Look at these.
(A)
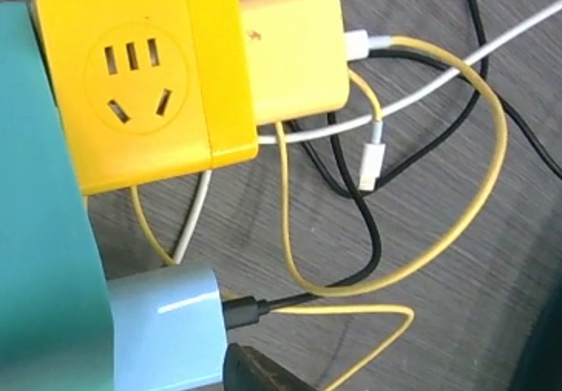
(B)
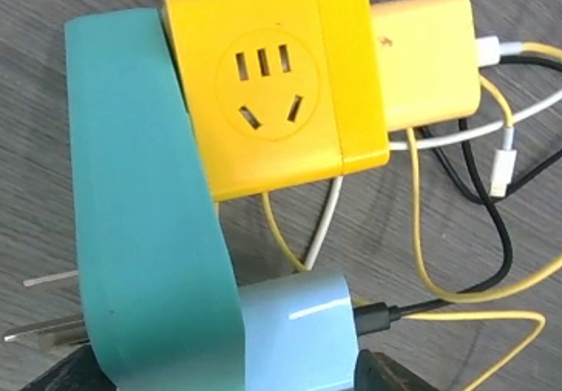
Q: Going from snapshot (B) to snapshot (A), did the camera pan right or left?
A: right
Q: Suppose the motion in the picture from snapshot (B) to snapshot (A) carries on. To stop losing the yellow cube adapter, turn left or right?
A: left
